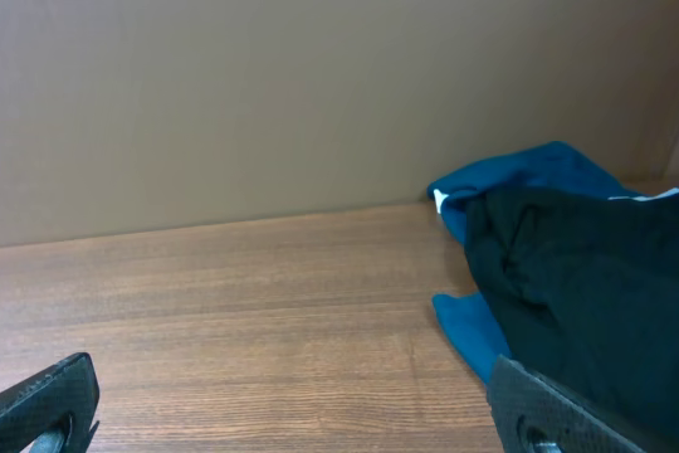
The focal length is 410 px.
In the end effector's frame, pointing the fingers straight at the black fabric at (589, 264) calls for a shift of 23 centimetres to the right and 9 centimetres down.
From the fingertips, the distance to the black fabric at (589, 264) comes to 33 centimetres.
